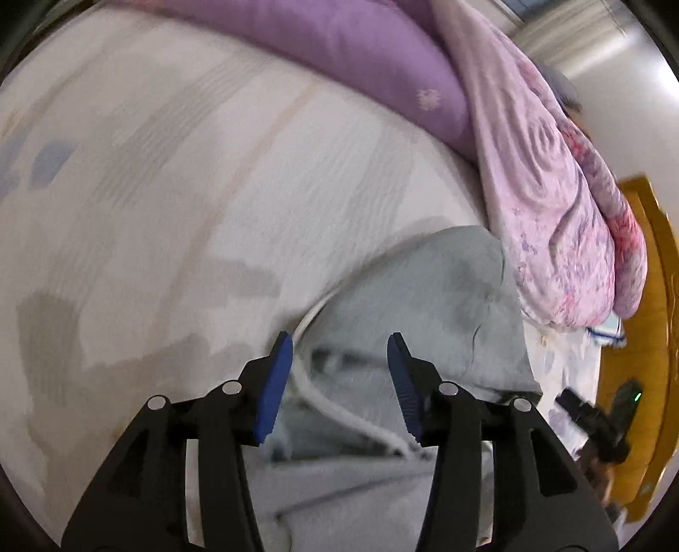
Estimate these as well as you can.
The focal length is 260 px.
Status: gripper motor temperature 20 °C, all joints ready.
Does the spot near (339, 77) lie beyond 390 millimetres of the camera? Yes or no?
No
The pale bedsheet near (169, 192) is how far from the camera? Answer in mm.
174 millimetres
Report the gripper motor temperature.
20 °C
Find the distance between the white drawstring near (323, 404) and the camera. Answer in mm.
165 millimetres
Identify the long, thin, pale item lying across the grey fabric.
It looks like a drawstring cord.
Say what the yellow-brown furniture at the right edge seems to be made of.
It seems to be made of wood.
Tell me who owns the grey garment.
Can't tell from the photo.
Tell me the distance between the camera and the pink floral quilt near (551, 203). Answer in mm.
303 millimetres
